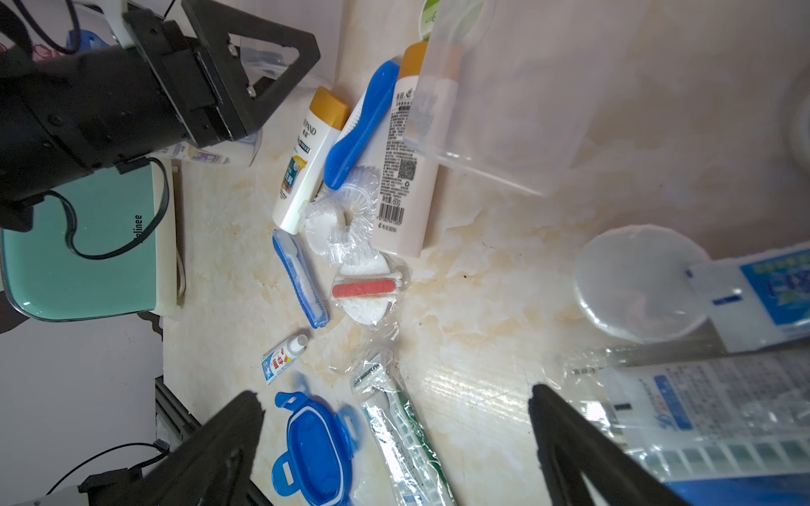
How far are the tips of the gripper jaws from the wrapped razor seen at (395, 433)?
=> Roughly 5in.
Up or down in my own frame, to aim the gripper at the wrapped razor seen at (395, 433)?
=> Down.
